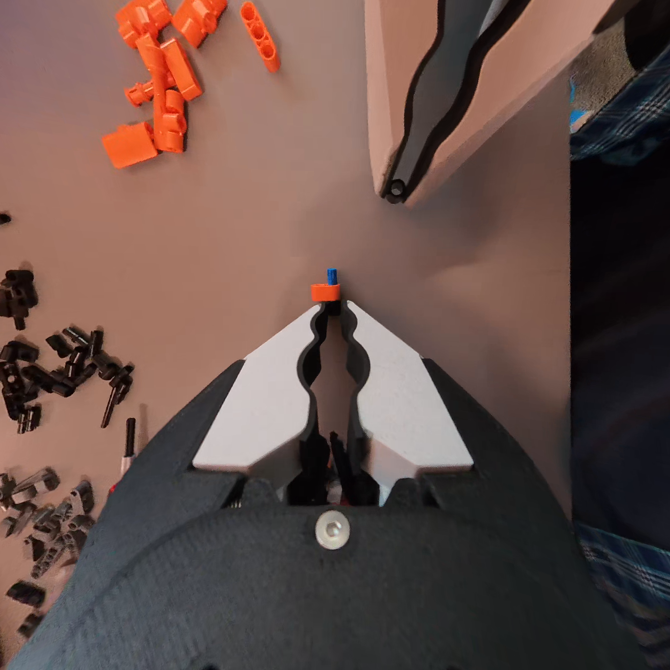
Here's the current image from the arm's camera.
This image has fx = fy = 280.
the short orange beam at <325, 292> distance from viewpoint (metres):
0.140
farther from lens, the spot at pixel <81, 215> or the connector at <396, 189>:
spot at pixel <81, 215>
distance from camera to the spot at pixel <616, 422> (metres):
0.128
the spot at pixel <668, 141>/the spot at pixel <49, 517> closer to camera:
spot at pixel <668, 141>
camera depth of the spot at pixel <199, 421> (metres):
0.073
